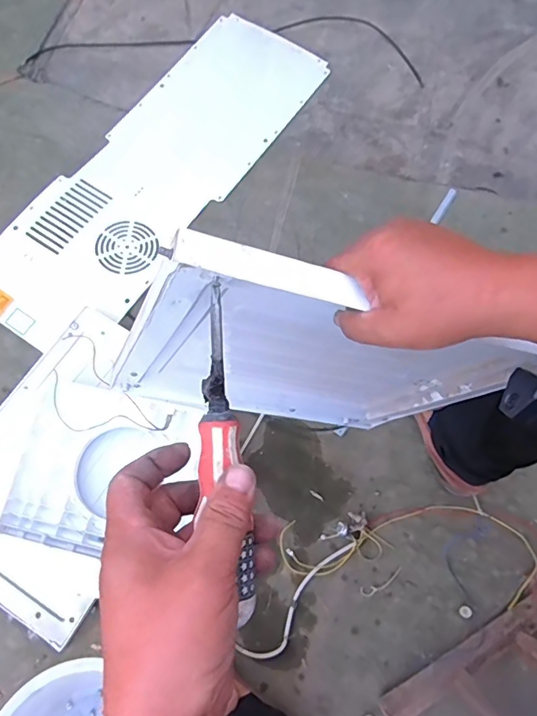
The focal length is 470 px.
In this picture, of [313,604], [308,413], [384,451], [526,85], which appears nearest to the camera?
[308,413]

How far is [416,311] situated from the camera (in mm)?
296

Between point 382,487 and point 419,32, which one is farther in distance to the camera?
point 419,32

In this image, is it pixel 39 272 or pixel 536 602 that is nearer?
pixel 536 602

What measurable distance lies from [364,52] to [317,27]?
0.391 ft

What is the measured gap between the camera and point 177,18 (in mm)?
1069

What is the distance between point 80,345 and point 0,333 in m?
0.164

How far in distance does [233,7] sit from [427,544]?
118.0 cm

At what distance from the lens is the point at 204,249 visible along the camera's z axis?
279 millimetres

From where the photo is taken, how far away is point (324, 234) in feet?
2.782

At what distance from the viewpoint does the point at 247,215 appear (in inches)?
34.97

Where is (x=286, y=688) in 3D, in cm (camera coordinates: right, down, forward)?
(2.4, 45.9, 63.5)

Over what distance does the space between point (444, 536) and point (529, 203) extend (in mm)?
640

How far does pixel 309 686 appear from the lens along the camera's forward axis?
0.638 meters

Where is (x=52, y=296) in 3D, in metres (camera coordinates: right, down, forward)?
(-0.379, -0.106, 0.799)

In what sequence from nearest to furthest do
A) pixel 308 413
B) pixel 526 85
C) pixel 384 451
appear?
1. pixel 308 413
2. pixel 384 451
3. pixel 526 85

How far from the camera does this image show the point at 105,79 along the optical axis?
992 mm

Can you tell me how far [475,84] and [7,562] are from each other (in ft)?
4.102

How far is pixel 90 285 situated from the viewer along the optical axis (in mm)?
810

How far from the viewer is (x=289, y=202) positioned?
0.901 metres

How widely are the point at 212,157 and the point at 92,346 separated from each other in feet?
1.547

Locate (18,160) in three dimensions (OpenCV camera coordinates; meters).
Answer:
(-0.484, -0.380, 0.888)

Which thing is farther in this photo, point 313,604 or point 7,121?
point 7,121
